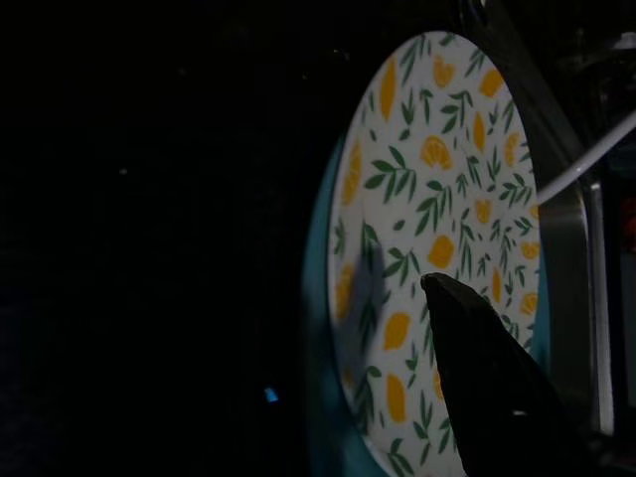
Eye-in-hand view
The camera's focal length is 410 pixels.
the spot at [376, 204] depth value:
13.4cm
distance camera to the spot at [474, 241]:
19.8cm
dist the spot at [332, 300] to the spot at [354, 425]:
4.1cm
the spot at [412, 370] depth value:
14.9cm
the spot at [354, 425] z-depth:
11.7cm
measured depth of the spot at [373, 283]:
13.3cm
